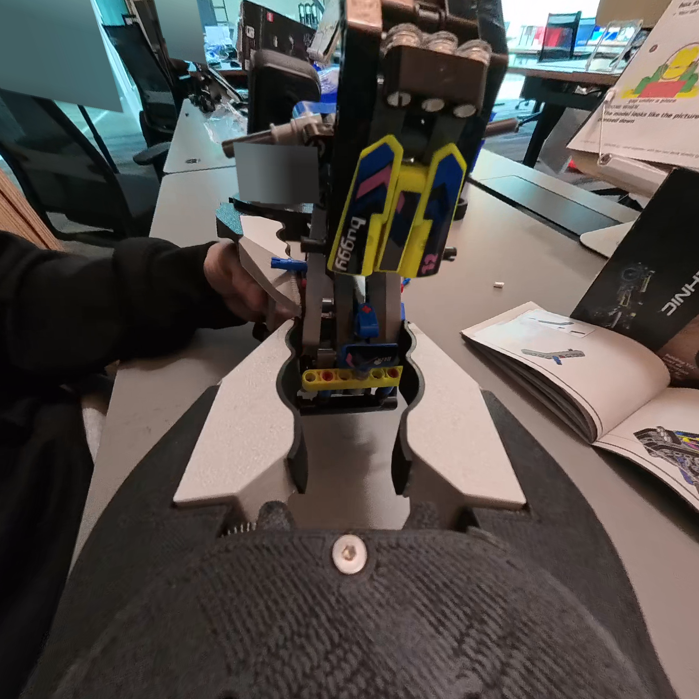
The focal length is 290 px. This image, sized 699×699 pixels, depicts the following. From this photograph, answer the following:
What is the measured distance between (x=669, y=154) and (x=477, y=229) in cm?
19.9

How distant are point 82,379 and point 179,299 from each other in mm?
170

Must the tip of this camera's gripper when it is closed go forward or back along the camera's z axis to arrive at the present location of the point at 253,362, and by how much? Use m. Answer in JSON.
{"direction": "back", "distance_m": 0.051}

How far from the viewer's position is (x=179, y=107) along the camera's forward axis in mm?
2475

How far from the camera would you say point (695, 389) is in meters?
0.235

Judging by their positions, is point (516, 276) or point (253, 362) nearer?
point (253, 362)

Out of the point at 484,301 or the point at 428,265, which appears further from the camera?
the point at 484,301

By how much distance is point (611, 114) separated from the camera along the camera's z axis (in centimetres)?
34.0

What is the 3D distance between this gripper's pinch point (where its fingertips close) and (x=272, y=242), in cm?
6.2

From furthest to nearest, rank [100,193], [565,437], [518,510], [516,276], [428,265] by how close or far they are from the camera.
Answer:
[100,193] > [516,276] > [565,437] > [428,265] > [518,510]

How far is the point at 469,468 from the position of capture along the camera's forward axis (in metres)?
0.068

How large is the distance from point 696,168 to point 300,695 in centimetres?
45.9

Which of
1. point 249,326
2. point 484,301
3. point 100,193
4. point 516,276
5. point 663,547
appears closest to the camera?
point 663,547

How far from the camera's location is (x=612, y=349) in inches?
9.63

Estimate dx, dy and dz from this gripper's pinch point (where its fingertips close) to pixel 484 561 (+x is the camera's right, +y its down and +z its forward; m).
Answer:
(0.022, 0.050, -0.104)

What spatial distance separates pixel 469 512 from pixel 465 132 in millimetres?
95

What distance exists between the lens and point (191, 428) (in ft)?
0.252

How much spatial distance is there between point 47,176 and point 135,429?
1463 millimetres

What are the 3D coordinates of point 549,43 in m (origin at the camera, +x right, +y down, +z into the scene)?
(2.132, -3.262, 3.126)

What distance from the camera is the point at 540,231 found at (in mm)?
439

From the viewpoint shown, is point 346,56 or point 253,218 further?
point 253,218

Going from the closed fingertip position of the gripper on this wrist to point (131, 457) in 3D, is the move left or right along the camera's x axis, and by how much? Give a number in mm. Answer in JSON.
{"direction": "left", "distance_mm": 157}

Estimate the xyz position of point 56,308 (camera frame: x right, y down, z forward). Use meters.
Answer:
(-0.246, -0.035, 0.247)

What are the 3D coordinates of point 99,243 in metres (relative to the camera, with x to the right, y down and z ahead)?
(-1.065, -0.451, 1.251)

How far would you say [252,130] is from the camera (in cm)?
19.9

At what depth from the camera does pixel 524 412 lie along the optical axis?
0.763 feet

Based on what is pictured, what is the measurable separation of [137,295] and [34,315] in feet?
0.274
